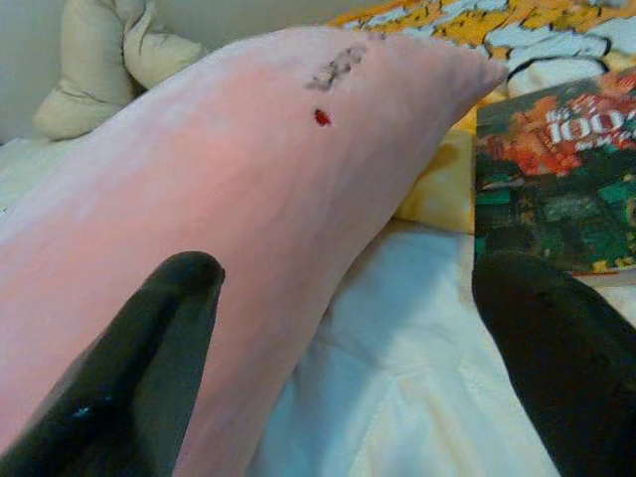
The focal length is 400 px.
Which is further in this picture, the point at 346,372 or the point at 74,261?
the point at 346,372

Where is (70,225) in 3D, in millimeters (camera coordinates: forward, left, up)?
(171, 104, 4)

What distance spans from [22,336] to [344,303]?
0.17 metres

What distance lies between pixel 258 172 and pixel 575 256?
0.18 metres

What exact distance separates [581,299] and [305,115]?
152 mm

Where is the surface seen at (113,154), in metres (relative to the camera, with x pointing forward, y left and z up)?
(0.196, 0.099, 0.039)

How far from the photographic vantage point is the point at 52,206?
185 millimetres

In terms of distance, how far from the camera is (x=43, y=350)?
138 mm

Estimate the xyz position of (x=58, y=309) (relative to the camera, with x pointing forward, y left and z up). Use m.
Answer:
(0.145, 0.093, -0.027)

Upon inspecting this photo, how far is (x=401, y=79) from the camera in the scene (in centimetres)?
23.6

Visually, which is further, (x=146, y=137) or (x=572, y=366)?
(x=146, y=137)

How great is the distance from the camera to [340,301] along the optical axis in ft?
0.87

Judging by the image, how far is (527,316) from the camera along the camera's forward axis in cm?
8.1

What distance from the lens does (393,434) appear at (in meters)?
0.20

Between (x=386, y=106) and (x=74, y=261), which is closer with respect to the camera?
(x=74, y=261)

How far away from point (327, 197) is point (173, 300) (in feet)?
0.39

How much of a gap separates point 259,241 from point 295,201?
0.03m

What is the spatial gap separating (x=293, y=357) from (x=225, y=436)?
0.04 meters

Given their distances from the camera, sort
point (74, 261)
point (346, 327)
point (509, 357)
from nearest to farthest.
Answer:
point (509, 357) < point (74, 261) < point (346, 327)

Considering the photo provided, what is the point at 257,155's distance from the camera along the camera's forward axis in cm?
17.9

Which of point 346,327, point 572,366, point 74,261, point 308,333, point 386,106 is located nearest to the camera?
point 572,366

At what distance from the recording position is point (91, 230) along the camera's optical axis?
0.541ft

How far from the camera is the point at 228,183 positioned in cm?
17.0
